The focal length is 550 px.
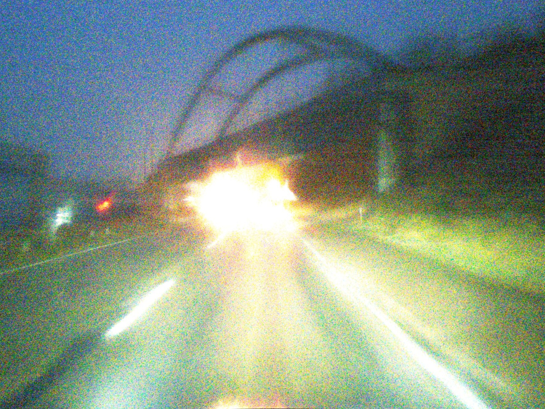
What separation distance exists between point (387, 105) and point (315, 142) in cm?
1754

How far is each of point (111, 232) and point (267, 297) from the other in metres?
16.5

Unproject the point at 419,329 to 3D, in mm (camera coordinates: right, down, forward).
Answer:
(1850, 1497, 6896)

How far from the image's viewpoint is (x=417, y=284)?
9.40 metres

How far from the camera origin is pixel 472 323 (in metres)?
6.49

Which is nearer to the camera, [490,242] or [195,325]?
[195,325]

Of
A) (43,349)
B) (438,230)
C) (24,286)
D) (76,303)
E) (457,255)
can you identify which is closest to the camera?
(43,349)

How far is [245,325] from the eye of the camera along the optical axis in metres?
7.01

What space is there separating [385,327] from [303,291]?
7.91 feet

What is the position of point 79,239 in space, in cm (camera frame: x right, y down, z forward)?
(-649, 111, 1856)

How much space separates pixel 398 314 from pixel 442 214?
977 centimetres

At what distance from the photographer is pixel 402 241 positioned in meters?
18.1

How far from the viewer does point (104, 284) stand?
10338mm

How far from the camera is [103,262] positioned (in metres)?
14.1

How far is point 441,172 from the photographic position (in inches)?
725

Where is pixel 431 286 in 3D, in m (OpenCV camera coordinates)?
(2.62, 1.29, 9.05)

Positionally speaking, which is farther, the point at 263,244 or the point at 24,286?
the point at 263,244

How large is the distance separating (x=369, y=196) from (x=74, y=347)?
126ft

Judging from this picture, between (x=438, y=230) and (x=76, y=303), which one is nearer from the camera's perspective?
(x=76, y=303)

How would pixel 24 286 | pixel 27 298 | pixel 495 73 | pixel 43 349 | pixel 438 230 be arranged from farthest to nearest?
pixel 495 73 → pixel 438 230 → pixel 24 286 → pixel 27 298 → pixel 43 349

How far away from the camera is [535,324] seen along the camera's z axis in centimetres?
628

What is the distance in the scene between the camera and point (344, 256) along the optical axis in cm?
1469

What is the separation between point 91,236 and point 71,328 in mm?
14385
